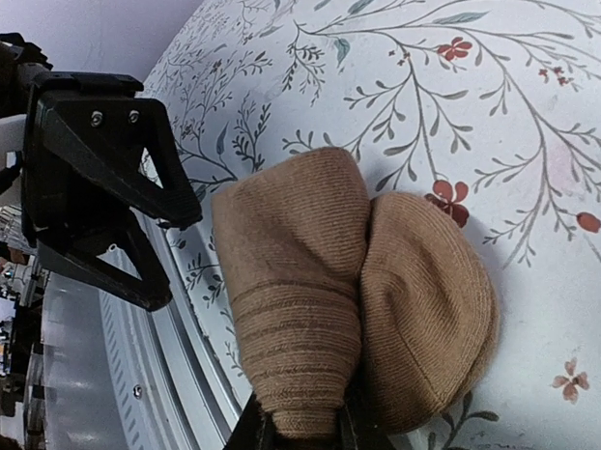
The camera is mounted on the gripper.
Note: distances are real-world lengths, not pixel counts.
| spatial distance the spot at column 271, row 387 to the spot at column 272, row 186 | 6.2cm |
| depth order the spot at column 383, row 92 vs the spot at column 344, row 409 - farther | the spot at column 383, row 92 |
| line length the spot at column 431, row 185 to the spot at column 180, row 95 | 32.5cm |
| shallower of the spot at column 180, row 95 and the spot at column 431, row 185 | the spot at column 431, row 185 |
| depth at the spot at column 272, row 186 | 10.6cm |
